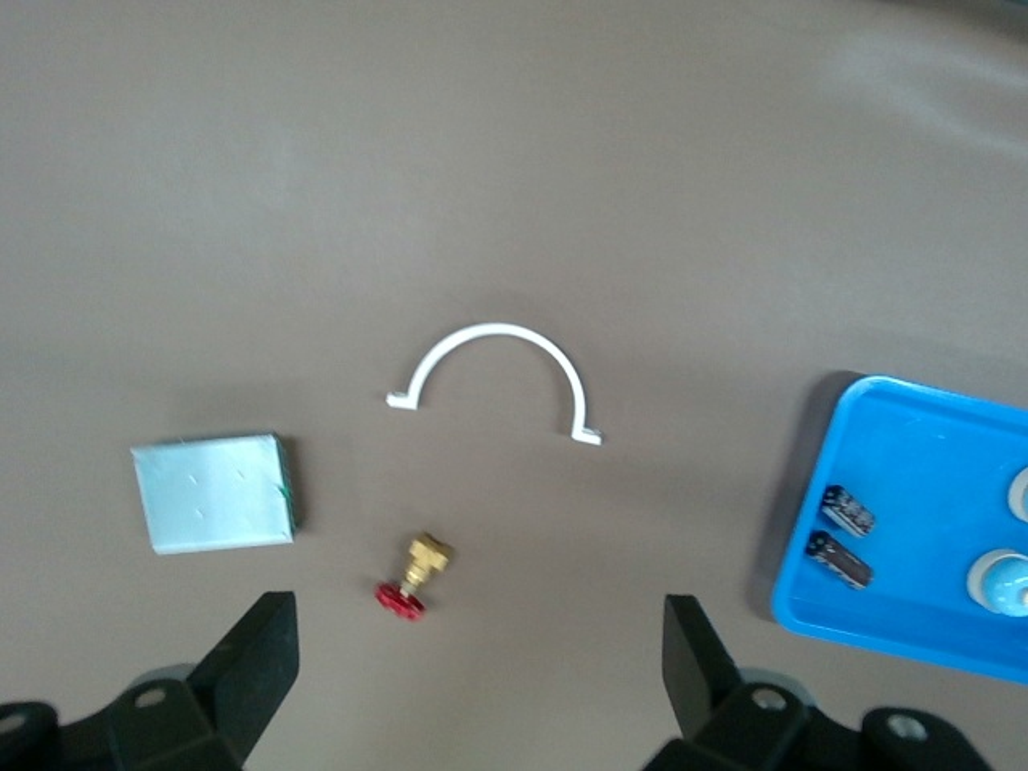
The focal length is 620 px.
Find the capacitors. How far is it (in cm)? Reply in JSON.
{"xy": [847, 514], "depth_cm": 58.6}
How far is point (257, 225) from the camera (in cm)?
55.9
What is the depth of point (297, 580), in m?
0.616
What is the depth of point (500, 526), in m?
0.611
